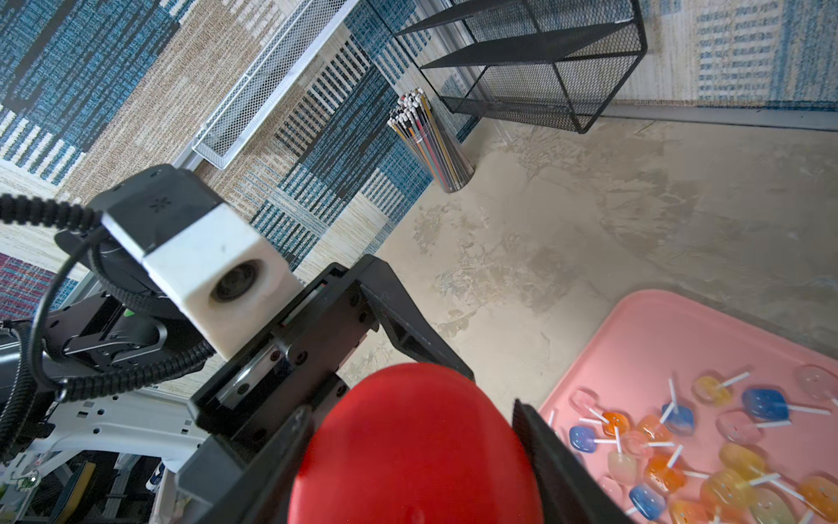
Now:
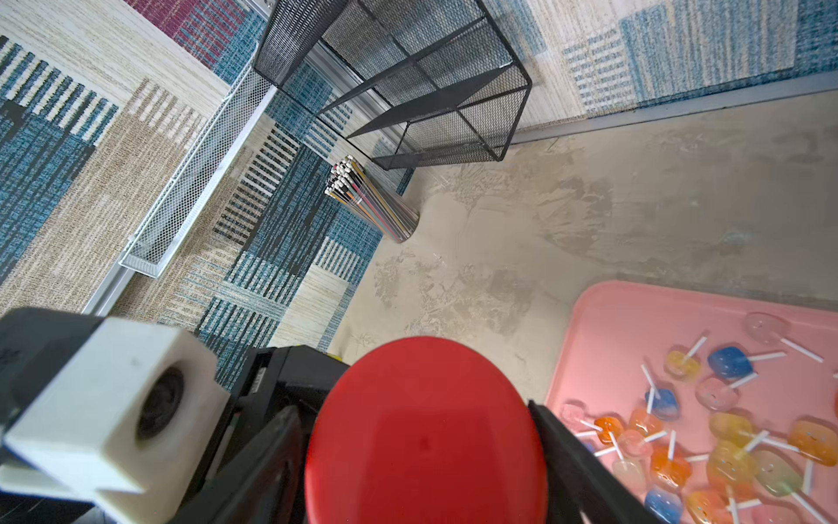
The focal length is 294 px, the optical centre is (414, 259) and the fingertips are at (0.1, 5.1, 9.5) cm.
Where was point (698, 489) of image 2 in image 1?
[687, 499]
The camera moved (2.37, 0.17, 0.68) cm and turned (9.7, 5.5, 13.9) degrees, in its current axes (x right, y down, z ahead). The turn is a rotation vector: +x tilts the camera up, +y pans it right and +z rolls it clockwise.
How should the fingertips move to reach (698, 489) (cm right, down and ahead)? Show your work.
Same point in image 1: (687, 499)
Lens distortion: small, but non-square pixels can throw off triangulation
Depth by eye ≈ 21.6 cm
Right of the camera ≈ 21.0 cm
Down from the camera ≈ 15.8 cm
Offset = (right, down, depth) - fingertips = (21.0, 15.8, 21.6) - (0.1, 5.1, 9.5) = (20.9, 10.7, 12.1) cm
Between the fingers? no
